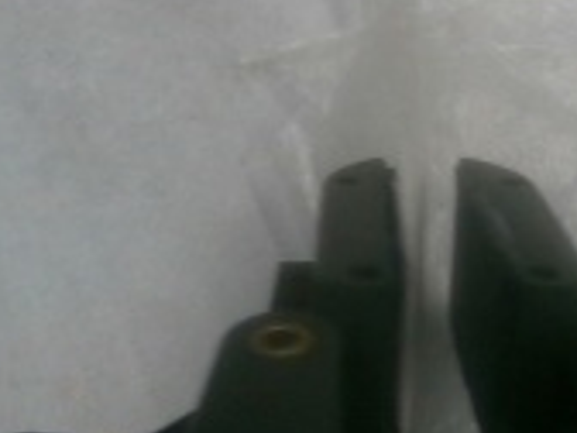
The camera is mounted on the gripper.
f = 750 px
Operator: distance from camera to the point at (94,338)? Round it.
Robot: 0.11 meters
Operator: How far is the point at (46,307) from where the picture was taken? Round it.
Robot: 0.12 meters
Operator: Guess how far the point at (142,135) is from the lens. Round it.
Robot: 0.13 meters
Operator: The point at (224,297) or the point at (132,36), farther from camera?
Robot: The point at (132,36)
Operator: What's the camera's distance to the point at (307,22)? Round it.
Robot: 0.14 meters
